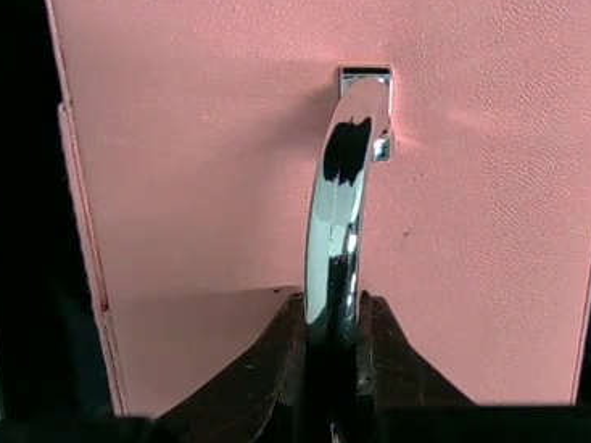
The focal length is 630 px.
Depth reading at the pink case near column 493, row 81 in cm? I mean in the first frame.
approximately 13.5 cm

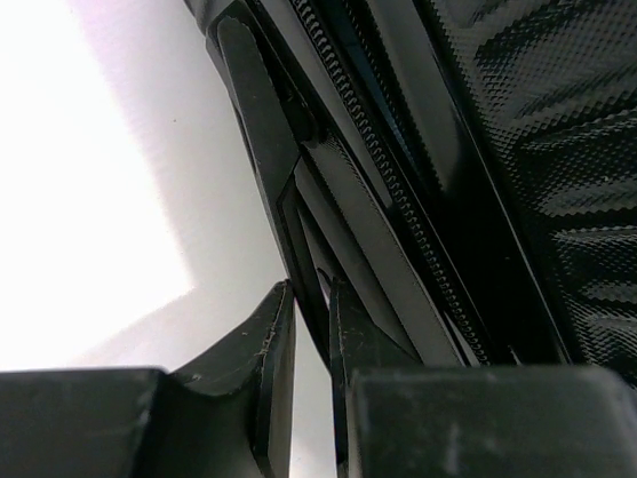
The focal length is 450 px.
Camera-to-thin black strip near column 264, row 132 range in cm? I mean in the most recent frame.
approximately 14.3 cm

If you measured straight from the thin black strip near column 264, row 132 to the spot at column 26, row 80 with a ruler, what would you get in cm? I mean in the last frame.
approximately 9.6 cm

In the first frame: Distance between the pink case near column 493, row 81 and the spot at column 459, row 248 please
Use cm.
approximately 4.0 cm

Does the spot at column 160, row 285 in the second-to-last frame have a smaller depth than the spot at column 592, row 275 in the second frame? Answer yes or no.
no

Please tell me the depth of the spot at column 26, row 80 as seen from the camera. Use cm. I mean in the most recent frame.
approximately 16.7 cm

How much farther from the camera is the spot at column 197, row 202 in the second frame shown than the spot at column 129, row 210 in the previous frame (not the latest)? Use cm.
2.8 cm

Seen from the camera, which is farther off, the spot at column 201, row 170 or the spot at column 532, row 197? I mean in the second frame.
the spot at column 201, row 170

